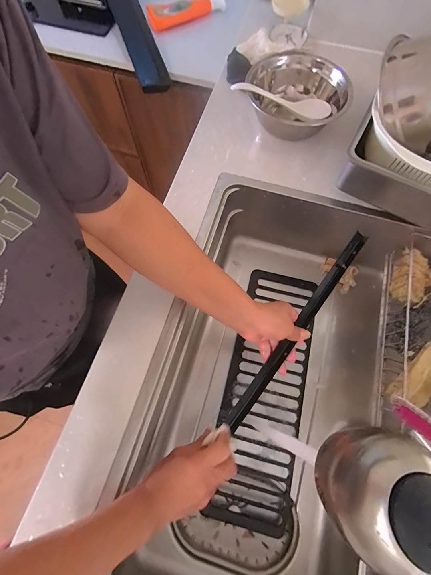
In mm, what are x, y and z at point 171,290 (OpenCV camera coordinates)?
(-64, 4, 380)

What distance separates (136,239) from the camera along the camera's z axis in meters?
0.342

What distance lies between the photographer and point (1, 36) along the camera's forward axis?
16.9 cm

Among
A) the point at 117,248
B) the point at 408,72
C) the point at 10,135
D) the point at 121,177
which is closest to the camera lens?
the point at 10,135

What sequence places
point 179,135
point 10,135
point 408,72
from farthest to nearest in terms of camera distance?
point 179,135
point 408,72
point 10,135

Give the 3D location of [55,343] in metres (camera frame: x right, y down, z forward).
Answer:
(-0.216, 0.075, 0.350)

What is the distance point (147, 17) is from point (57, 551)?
3.821 feet

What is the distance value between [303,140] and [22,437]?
60.23 inches

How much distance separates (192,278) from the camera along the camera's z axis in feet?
1.194

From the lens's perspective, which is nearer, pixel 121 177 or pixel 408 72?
pixel 121 177

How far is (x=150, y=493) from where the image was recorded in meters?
0.342

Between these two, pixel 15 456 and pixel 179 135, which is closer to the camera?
pixel 179 135

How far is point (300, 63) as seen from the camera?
1.720ft

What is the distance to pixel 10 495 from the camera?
1014mm

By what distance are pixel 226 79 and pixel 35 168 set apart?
0.550 meters

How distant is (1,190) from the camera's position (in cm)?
20.9

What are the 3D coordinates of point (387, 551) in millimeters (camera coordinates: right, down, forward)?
(68, 104, 103)

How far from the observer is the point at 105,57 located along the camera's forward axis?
770mm

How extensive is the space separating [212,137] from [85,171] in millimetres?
383

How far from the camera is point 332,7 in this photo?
0.615 m

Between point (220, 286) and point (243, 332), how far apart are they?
0.268 feet

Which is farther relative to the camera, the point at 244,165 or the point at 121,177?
the point at 244,165

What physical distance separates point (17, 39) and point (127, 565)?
0.693 m
